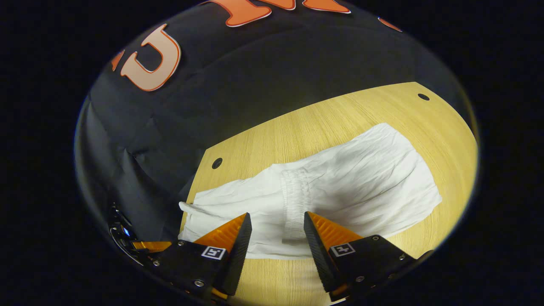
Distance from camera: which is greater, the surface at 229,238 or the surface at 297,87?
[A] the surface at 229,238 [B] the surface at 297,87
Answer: B
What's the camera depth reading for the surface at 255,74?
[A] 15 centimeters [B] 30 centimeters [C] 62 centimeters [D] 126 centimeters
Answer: B
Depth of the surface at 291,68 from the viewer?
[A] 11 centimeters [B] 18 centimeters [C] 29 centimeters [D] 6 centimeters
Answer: C
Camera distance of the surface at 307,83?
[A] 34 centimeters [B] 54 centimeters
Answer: A
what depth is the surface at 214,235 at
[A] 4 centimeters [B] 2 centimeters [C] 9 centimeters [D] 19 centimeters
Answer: C
